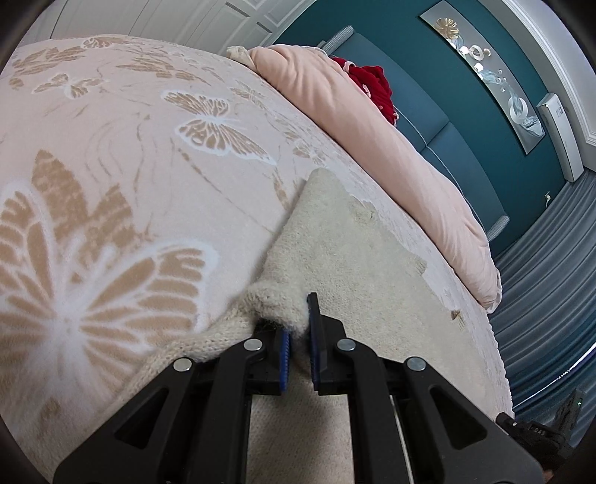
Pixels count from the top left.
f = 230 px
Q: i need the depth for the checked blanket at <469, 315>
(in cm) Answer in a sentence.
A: I can't tell, because I don't see any checked blanket.
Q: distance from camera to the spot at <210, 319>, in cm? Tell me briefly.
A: Depth: 8.4 centimeters.
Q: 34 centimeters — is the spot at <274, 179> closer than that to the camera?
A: Yep
